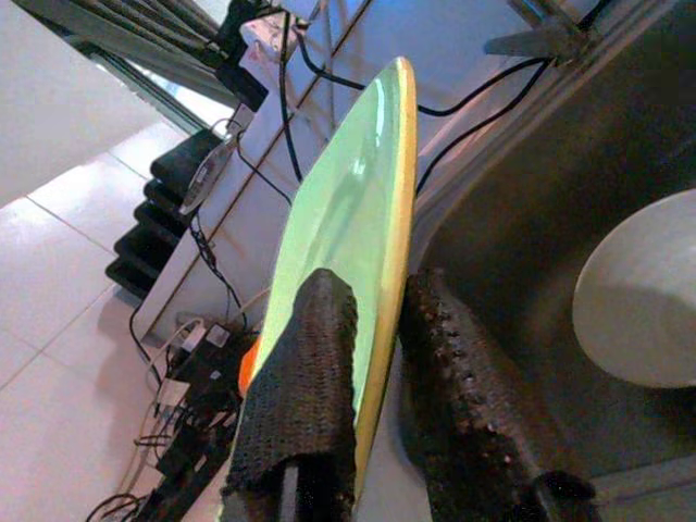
Prompt: How far away from the viewer does the white dish at (x=642, y=294) sit?
Response: Roughly 35.8 centimeters.

Prompt: How much distance separates the camera from the spot at pixel (x=616, y=39)?
Response: Roughly 38.0 centimeters.

Prompt: the depth at the spot at pixel (x=252, y=71)?
Response: Roughly 59.2 centimeters.

Prompt: What's the distance to the spot at pixel (x=578, y=294) from the camera position?
Response: Roughly 39.3 centimeters.

Prompt: What depth would a depth sensor at the camera report for the spot at pixel (x=245, y=216)?
Response: Roughly 67.7 centimeters.

Prompt: Compute the depth of the spot at pixel (x=365, y=26) in camera coordinates.
Response: Roughly 48.9 centimeters.

